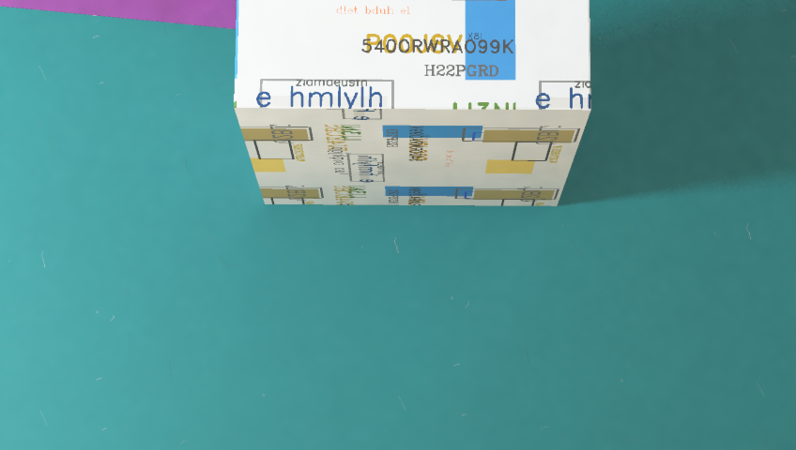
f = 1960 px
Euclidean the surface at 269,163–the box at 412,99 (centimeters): 13.8
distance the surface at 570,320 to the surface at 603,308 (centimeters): 2.1
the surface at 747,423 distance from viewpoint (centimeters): 113.8
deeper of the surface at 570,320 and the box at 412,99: surface at 570,320
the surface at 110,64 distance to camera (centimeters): 118.4
